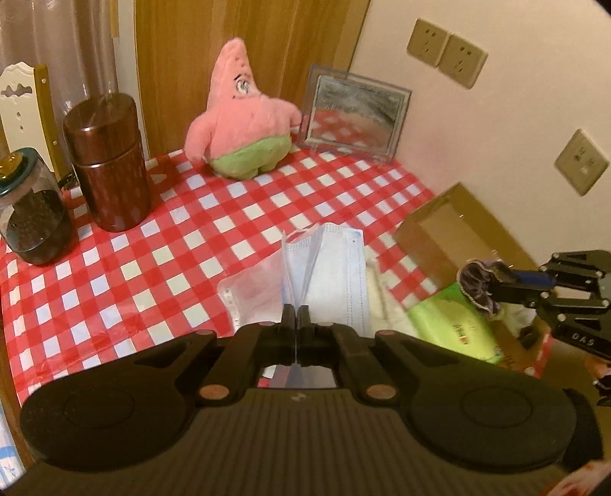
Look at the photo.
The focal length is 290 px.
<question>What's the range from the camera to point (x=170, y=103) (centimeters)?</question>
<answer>44.1 centimetres.</answer>
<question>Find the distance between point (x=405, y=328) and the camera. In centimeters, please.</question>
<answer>31.6 centimetres.</answer>
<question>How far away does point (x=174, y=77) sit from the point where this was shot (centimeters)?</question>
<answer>40.6 centimetres.</answer>
